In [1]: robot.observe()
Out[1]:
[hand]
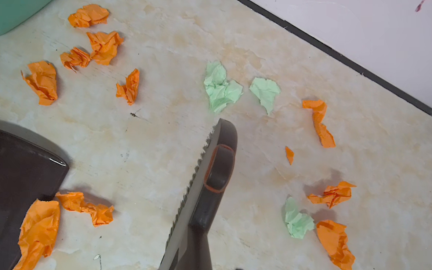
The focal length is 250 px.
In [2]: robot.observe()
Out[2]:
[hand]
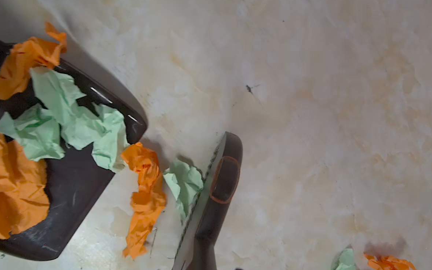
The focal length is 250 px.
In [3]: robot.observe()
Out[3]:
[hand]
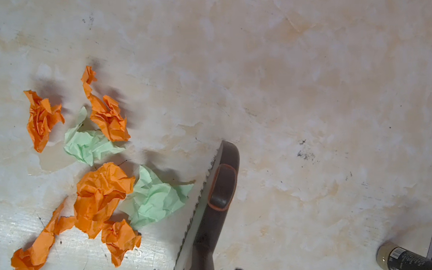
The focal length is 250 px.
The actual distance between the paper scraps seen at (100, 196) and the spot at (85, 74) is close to 117 mm.
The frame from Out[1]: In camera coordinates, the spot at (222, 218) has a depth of 347 mm.
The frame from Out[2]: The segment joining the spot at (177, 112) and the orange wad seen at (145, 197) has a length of 87 mm.
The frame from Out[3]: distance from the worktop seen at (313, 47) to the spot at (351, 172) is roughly 169 mm
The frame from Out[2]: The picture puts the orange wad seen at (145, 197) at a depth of 242 mm.
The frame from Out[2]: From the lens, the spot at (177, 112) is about 257 mm away.
